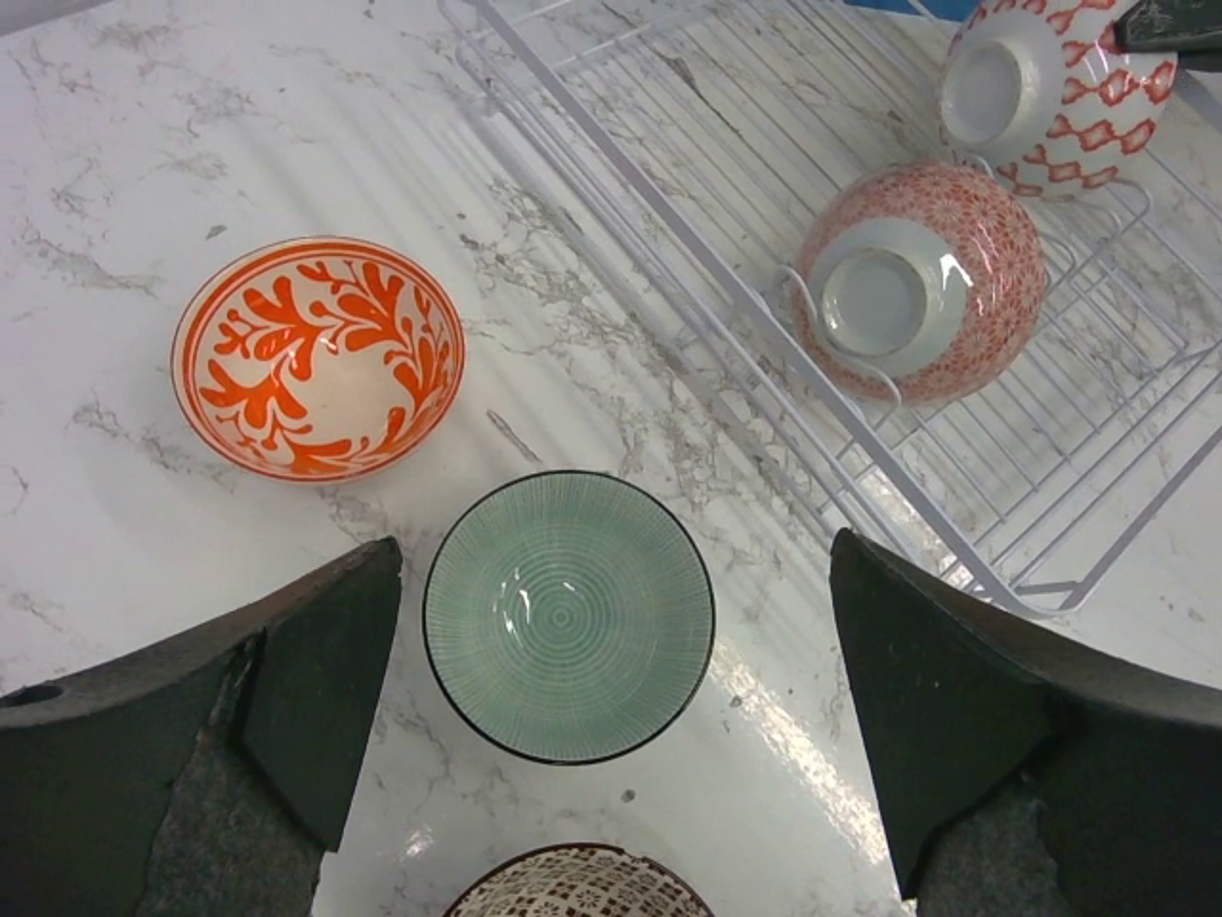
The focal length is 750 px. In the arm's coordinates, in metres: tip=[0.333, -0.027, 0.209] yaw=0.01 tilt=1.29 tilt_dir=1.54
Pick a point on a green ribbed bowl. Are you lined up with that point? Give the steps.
Green ribbed bowl: pixel (566, 593)
Spot straight below the gripper: (563, 677)
Offset right in the picture ~ 0.000 m
Offset up in the picture ~ 0.037 m
Picture right, in the arm's axes = (cos(yaw), sin(yaw)) = (cos(0.01), sin(0.01)) = (1.000, 0.010)
Picture up, in the arm's axes = (-sin(yaw), cos(yaw)) = (-0.010, 1.000)
Move = offset right * picture right + offset up * picture up = 0.000 * (1.000, 0.010) + 0.037 * (-0.010, 1.000) = (0.000, 0.037) m
Goal = tip + move = (0.333, -0.027) + (0.000, 0.037) = (0.333, 0.010) m
Distance to move = sqrt(0.000**2 + 0.037**2) = 0.037 m
Lined up (within 0.02 m)? 0.037 >= 0.02, so no
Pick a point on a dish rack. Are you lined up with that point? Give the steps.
Dish rack: pixel (707, 123)
Spot straight below the gripper: (563, 677)
Offset right in the picture ~ 0.081 m
Offset up in the picture ~ 0.343 m
Picture right, in the arm's axes = (cos(yaw), sin(yaw)) = (cos(0.01), sin(0.01)) = (1.000, 0.010)
Picture up, in the arm's axes = (-sin(yaw), cos(yaw)) = (-0.010, 1.000)
Move = offset right * picture right + offset up * picture up = 0.081 * (1.000, 0.010) + 0.343 * (-0.010, 1.000) = (0.078, 0.344) m
Goal = tip + move = (0.333, -0.027) + (0.078, 0.344) = (0.411, 0.317) m
Distance to move = sqrt(0.078**2 + 0.344**2) = 0.353 m
Lined up (within 0.02 m)? 0.353 >= 0.02, so no
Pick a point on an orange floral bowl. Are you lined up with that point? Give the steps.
Orange floral bowl: pixel (319, 352)
Spot straight below the gripper: (563, 677)
Offset right in the picture ~ -0.120 m
Offset up in the picture ~ 0.144 m
Picture right, in the arm's axes = (cos(yaw), sin(yaw)) = (cos(0.01), sin(0.01)) = (1.000, 0.010)
Picture up, in the arm's axes = (-sin(yaw), cos(yaw)) = (-0.010, 1.000)
Move = offset right * picture right + offset up * picture up = -0.120 * (1.000, 0.010) + 0.144 * (-0.010, 1.000) = (-0.121, 0.143) m
Goal = tip + move = (0.333, -0.027) + (-0.121, 0.143) = (0.212, 0.116) m
Distance to move = sqrt((-0.121)**2 + 0.143**2) = 0.187 m
Lined up (within 0.02 m)? 0.187 >= 0.02, so no
